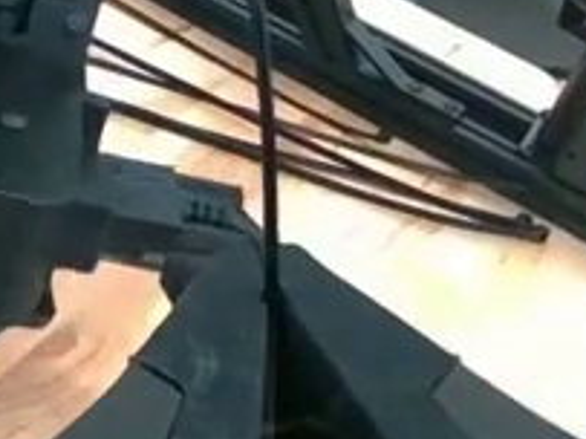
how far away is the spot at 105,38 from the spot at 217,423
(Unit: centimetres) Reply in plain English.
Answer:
Measured in 3D, the distance from the spot at 217,423 to the spot at 105,38 is 43.8 centimetres.
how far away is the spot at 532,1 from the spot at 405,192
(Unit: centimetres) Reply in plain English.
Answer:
Measured in 3D, the distance from the spot at 405,192 to the spot at 532,1 is 250.9 centimetres.
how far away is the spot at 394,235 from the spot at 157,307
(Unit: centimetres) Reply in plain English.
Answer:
Measured in 3D, the distance from the spot at 157,307 to the spot at 394,235 is 13.4 centimetres.
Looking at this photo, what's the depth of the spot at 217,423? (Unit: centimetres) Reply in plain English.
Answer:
The spot at 217,423 appears at a camera distance of 6.6 centimetres.
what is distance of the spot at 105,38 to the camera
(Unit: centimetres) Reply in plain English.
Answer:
The distance from the camera to the spot at 105,38 is 48.0 centimetres.
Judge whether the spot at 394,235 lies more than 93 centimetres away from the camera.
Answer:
Nope
